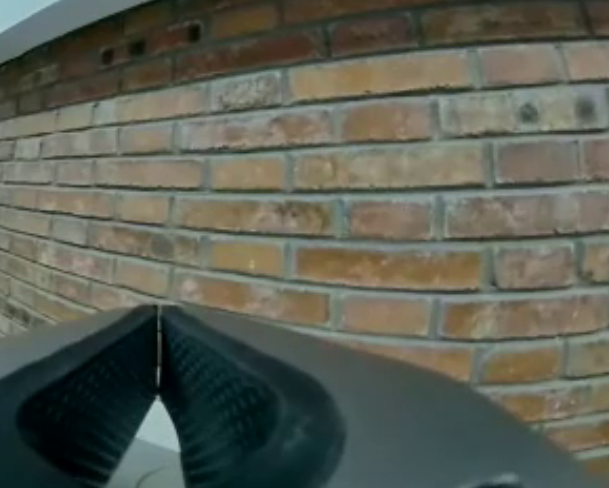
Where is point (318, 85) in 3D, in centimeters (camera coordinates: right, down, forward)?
(2.8, -19.8, 39.1)

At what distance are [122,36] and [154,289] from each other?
455mm

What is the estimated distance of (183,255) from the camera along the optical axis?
46.0 cm

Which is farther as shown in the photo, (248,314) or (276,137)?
(248,314)

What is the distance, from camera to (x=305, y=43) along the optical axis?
1.253ft

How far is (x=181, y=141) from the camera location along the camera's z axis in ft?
1.419

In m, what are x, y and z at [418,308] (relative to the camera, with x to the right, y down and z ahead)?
(0.138, 0.078, 0.419)

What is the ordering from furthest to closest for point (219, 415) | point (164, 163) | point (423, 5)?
point (164, 163) → point (423, 5) → point (219, 415)

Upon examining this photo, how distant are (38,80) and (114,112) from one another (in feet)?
0.905

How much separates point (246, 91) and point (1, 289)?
764mm

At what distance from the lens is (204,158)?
1.416 feet

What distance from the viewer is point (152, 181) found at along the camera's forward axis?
451 mm

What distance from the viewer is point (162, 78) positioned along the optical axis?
0.419 m

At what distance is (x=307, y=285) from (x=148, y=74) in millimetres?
406

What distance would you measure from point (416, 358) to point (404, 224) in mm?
166

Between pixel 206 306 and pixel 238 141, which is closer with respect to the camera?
pixel 238 141

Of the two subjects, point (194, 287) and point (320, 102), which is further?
point (194, 287)

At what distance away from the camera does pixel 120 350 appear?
8.7cm

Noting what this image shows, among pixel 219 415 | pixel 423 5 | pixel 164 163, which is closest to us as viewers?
pixel 219 415

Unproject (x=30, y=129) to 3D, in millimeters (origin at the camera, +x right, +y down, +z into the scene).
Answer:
(-585, -221, 483)

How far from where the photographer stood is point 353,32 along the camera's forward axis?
371 millimetres

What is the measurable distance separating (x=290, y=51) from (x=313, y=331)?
0.369 metres

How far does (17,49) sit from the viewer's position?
0.387 metres
